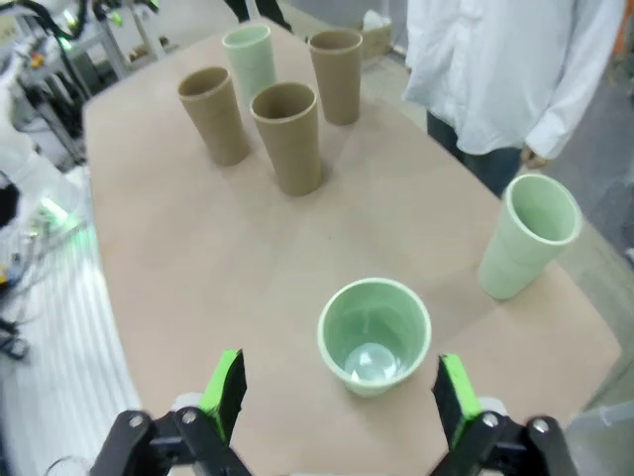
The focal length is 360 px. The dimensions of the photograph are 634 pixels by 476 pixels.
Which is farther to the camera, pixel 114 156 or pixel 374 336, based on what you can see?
pixel 114 156

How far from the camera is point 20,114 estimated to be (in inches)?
66.95

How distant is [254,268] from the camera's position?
1.643ft

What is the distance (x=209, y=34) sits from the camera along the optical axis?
2685 millimetres

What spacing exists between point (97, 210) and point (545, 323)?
2.551 feet

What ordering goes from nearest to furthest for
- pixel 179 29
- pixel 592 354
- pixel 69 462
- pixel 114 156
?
pixel 592 354 < pixel 69 462 < pixel 114 156 < pixel 179 29

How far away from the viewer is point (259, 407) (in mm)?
402

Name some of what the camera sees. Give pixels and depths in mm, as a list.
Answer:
- mint cup (375, 336): 398 mm

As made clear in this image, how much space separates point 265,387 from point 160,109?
2.176 feet

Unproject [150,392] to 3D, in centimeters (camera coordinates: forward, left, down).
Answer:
(42.2, 22.7, 19.7)

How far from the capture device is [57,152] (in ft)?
6.648

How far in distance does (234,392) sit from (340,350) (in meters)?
0.264

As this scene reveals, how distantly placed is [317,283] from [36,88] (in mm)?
2352

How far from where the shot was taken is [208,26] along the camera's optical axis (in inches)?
109.54

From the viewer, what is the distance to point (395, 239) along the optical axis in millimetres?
497

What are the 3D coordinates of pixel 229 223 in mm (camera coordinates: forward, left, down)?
(547, 137, -35)

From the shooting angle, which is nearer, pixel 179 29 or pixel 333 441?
pixel 333 441

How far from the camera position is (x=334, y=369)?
26.2 cm
